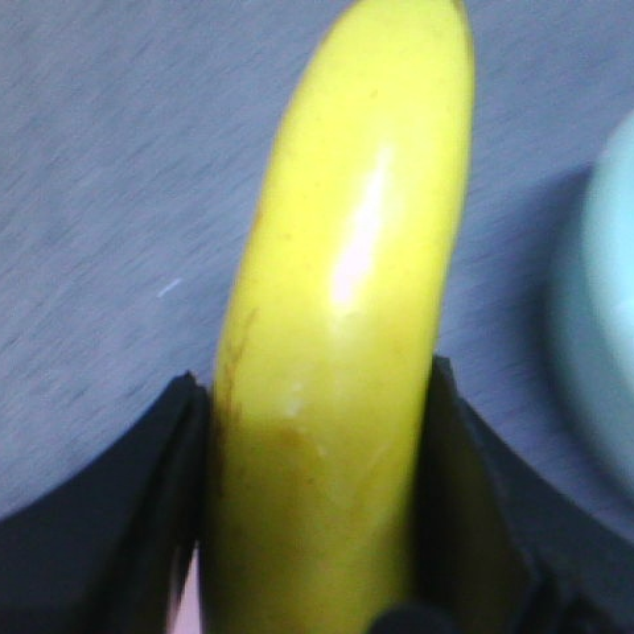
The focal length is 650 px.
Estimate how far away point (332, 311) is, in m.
0.100
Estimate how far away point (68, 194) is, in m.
0.300
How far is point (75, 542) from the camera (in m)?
0.068
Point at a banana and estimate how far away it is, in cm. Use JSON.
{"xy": [329, 337], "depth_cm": 9.9}
